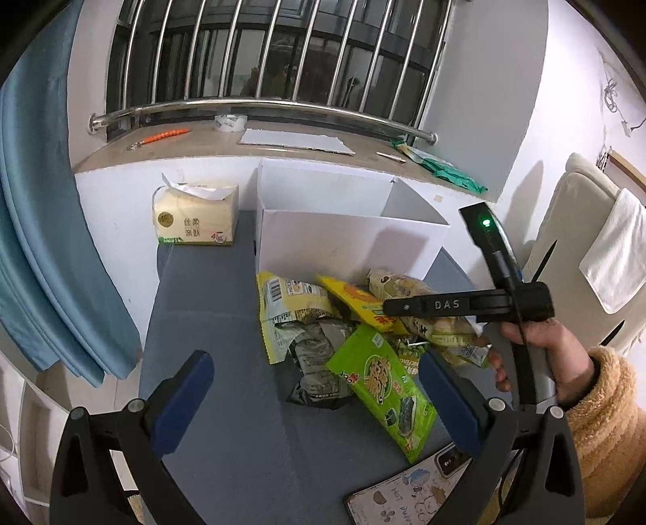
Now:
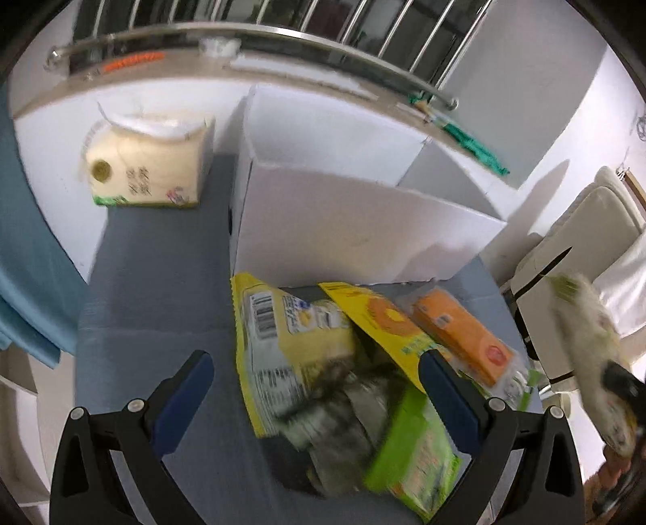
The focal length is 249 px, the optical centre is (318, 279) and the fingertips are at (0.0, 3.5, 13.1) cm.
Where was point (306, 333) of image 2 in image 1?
[297, 294]
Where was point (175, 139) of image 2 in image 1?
[216, 200]
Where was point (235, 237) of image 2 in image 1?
[258, 255]
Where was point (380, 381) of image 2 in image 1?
[346, 324]
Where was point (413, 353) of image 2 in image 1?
[369, 309]
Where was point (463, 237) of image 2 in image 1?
[417, 240]
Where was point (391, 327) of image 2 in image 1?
[359, 297]
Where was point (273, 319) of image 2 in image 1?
[280, 290]
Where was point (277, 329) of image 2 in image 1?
[281, 294]
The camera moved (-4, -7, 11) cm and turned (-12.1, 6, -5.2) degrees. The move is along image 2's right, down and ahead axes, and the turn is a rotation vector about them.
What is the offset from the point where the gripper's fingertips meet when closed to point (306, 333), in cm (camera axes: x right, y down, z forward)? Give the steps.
Same point in image 1: (297, 294)
Lens distortion: small
Without the rotation = (297, 294) rotated by (12.1, -6, 5.2) degrees = (271, 238)
Shift in y = 238 - 333 = -95 px
Pixels from centre = 238 - 279 = -41 px
Depth = (focal length × move down - pixels from centre × move ahead) / shift = (249 × (-7) - (-41) × 11) / (-95) = (-1743 - (-451)) / (-95) = -1292 / (-95) = 13.6 cm
Right of the camera = (x - centre x) × depth / focal length = (306 - 318) × 13.6 / 249 = -0.7 cm
Down from the camera = (y - centre y) × depth / focal length = (333 - 279) × 13.6 / 249 = 2.9 cm
From the fingertips = (right, down, depth) - fingertips = (-0.7, 2.9, 13.6) - (0.0, 3.5, 13.1) = (-0.7, -0.6, 0.5) cm
Between the fingers? maybe
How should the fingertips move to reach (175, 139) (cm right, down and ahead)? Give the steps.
Same point in image 1: (216, 200)
Lens distortion: too large to triangulate
Depth by eye ≈ 16.7 cm
Right of the camera ≈ -12.6 cm
Down from the camera ≈ -12.4 cm
From the fingertips = (right, down, depth) - fingertips = (-12.6, -12.4, 16.7) - (0.0, 3.5, 13.1) = (-12.6, -15.9, 3.6) cm
Between the fingers? no
